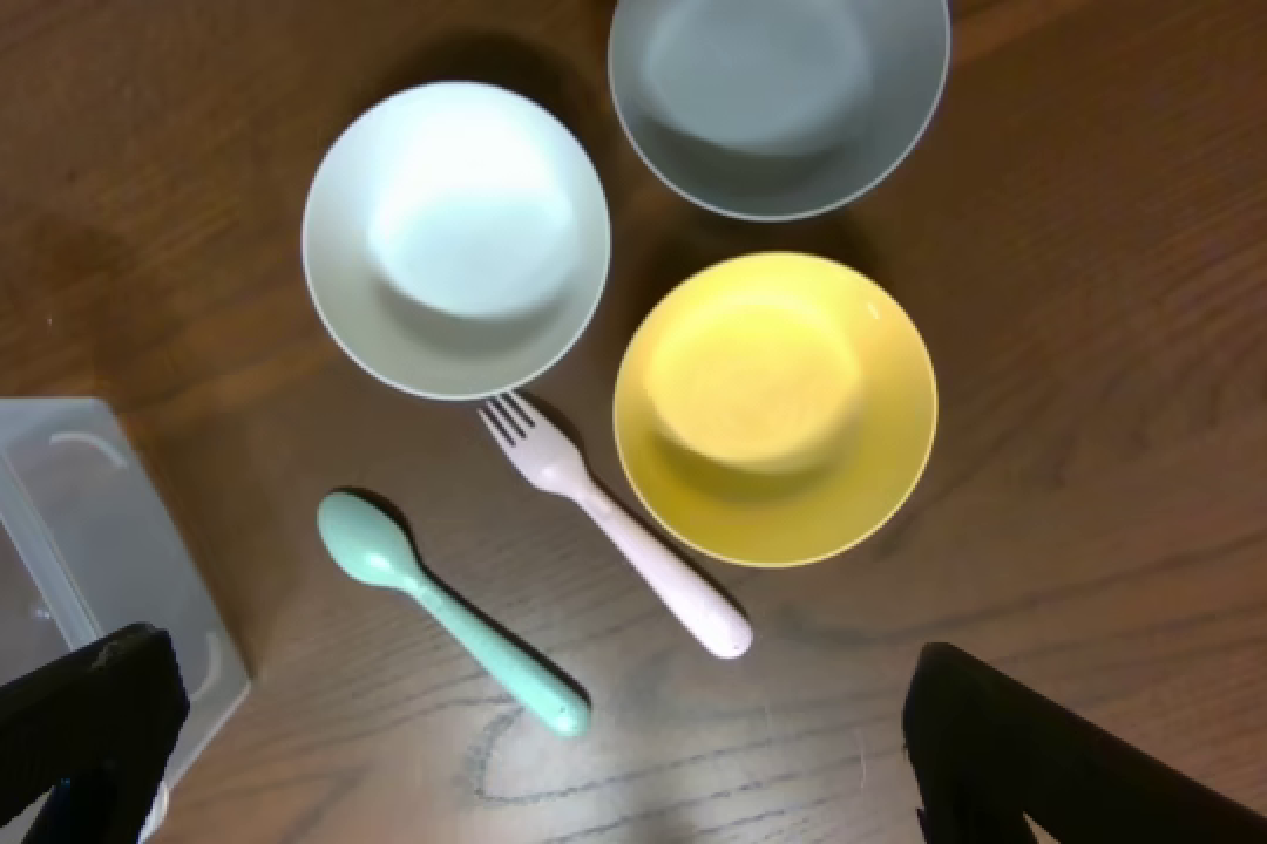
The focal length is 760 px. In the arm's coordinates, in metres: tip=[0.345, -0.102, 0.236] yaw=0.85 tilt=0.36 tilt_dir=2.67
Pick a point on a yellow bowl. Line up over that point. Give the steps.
Yellow bowl: at (777, 378)
Where the gripper would land: (587, 453)
Offset right in the picture ≈ 0.081 m
Offset up in the picture ≈ 0.034 m
Picture right, in the arm's axes = (cos(yaw), sin(yaw)) = (cos(0.85), sin(0.85)) = (0.660, 0.751)
Picture up, in the arm's axes = (-sin(yaw), cos(yaw)) = (-0.751, 0.660)
Move = offset right · picture right + offset up · picture up = 0.081 · (0.660, 0.751) + 0.034 · (-0.751, 0.660) = (0.028, 0.083) m
Target = tip + move = (0.345, -0.102) + (0.028, 0.083) = (0.373, -0.019) m
Length of the move = √(0.028² + 0.083²) = 0.088 m
Lined up already (within 0.02 m)? 0.088 ≥ 0.02, so no
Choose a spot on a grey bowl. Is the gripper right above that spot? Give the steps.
Grey bowl: at (777, 92)
Where the gripper would land: (587, 453)
Offset right in the picture ≈ 0.076 m
Offset up in the picture ≈ 0.152 m
Picture right, in the arm's axes = (cos(yaw), sin(yaw)) = (cos(0.85), sin(0.85)) = (0.660, 0.751)
Picture up, in the arm's axes = (-sin(yaw), cos(yaw)) = (-0.751, 0.660)
Move = offset right · picture right + offset up · picture up = 0.076 · (0.660, 0.751) + 0.152 · (-0.751, 0.660) = (-0.064, 0.157) m
Target = tip + move = (0.345, -0.102) + (-0.064, 0.157) = (0.281, 0.055) m
Length of the move = √((-0.064)² + 0.157²) = 0.170 m
Lined up (within 0.02 m)? 0.170 ≥ 0.02, so no
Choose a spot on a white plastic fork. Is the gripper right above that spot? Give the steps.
White plastic fork: at (543, 453)
Where the gripper would land: (587, 453)
Offset right in the picture ≈ -0.019 m
Offset up in the picture ≈ 0.001 m
Picture right, in the arm's axes = (cos(yaw), sin(yaw)) = (cos(0.85), sin(0.85)) = (0.660, 0.751)
Picture up, in the arm's axes = (-sin(yaw), cos(yaw)) = (-0.751, 0.660)
Move = offset right · picture right + offset up · picture up = -0.019 · (0.660, 0.751) + 0.001 · (-0.751, 0.660) = (-0.013, -0.014) m
Target = tip + move = (0.345, -0.102) + (-0.013, -0.014) = (0.332, -0.116) m
Length of the move = √((-0.013)² + (-0.014)²) = 0.019 m
Lined up (within 0.02 m)? 0.019 < 0.02, so yes
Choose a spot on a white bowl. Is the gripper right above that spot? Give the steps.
White bowl: at (458, 235)
Where the gripper would land: (587, 453)
Offset right in the picture ≈ -0.057 m
Offset up in the picture ≈ 0.095 m
Picture right, in the arm's axes = (cos(yaw), sin(yaw)) = (cos(0.85), sin(0.85)) = (0.660, 0.751)
Picture up, in the arm's axes = (-sin(yaw), cos(yaw)) = (-0.751, 0.660)
Move = offset right · picture right + offset up · picture up = -0.057 · (0.660, 0.751) + 0.095 · (-0.751, 0.660) = (-0.109, 0.020) m
Target = tip + move = (0.345, -0.102) + (-0.109, 0.020) = (0.236, -0.082) m
Length of the move = √((-0.109)² + 0.020²) = 0.111 m
Lined up (within 0.02 m)? 0.111 ≥ 0.02, so no
